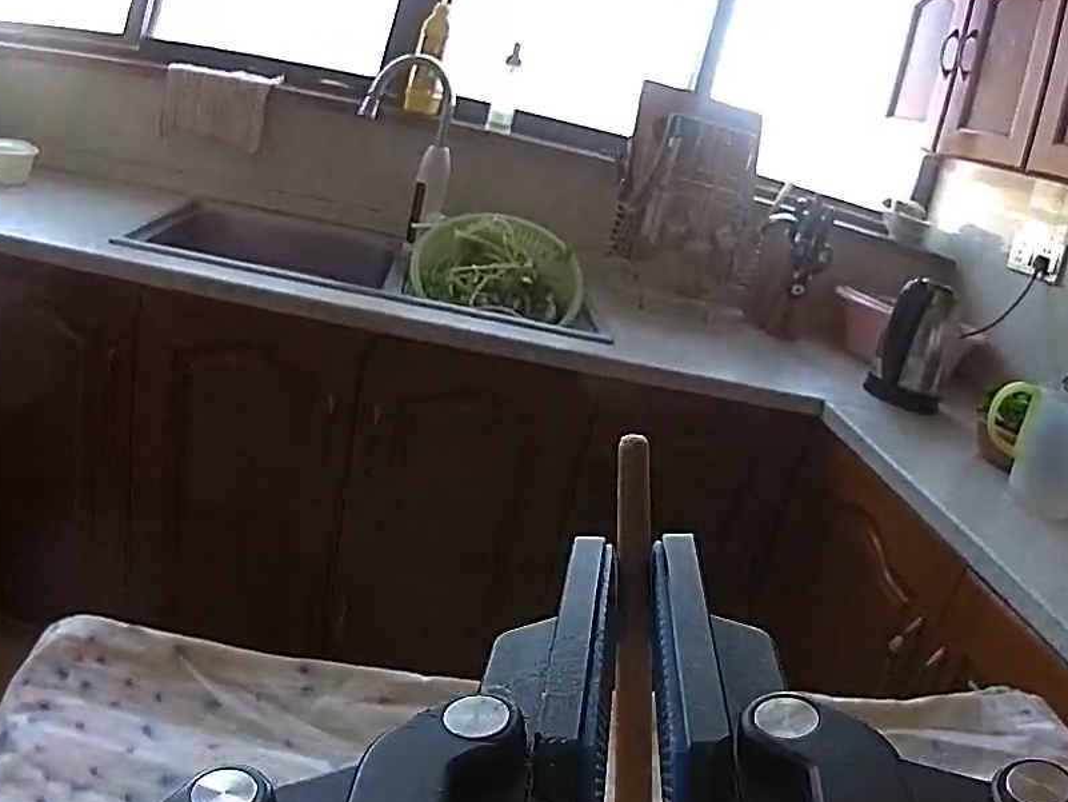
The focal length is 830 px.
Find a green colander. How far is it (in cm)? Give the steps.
Position in the image: (498, 270)
Edges: (414, 247), (582, 280)
Size in the image = sqrt((582 - 414)^2 + (280 - 247)^2) = 171 px
Physical size: about 30.3 cm
Depth = focal length * physical size / size in the image = 830 * 30.3 / 171 = 147.1 cm
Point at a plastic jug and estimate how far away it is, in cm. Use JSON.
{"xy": [1058, 457], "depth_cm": 102.5}
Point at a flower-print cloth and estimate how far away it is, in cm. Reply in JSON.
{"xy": [131, 717], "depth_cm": 38.7}
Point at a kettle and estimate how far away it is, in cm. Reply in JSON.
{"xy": [918, 343], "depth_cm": 137.4}
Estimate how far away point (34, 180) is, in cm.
128.0
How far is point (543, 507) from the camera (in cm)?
127.7
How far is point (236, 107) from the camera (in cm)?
147.2
